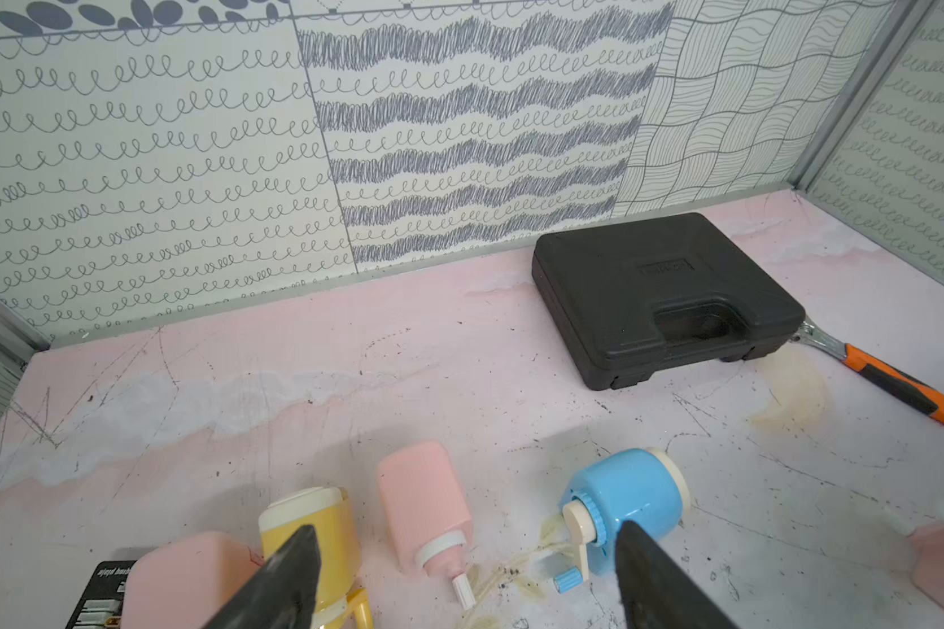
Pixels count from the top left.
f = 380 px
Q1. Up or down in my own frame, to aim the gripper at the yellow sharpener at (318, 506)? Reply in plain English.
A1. You'd move down.

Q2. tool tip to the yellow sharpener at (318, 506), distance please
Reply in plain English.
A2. About 0.182m from the yellow sharpener at (318, 506).

